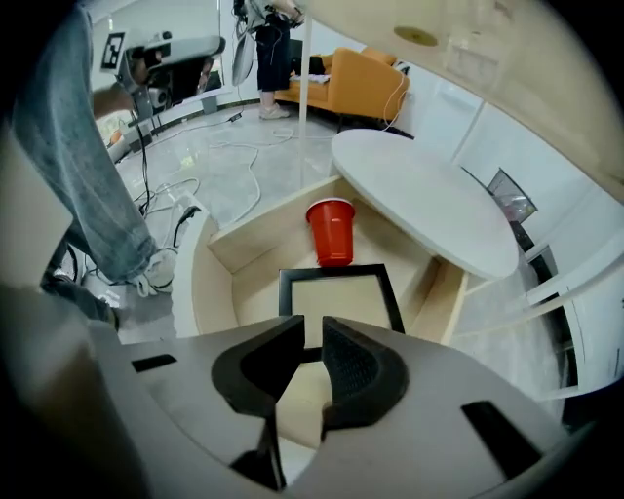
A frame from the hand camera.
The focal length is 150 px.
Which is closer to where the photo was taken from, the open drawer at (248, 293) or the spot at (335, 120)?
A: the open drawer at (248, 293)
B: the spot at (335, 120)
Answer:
A
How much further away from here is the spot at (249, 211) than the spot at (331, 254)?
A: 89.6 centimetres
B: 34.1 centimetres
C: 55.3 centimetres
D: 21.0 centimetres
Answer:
D
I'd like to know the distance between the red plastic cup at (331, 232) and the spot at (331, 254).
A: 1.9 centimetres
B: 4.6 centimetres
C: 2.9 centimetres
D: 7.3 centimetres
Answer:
C
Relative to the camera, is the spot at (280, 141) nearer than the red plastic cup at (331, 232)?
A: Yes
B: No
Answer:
B
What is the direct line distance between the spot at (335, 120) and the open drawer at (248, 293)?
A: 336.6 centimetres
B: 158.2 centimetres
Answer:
B
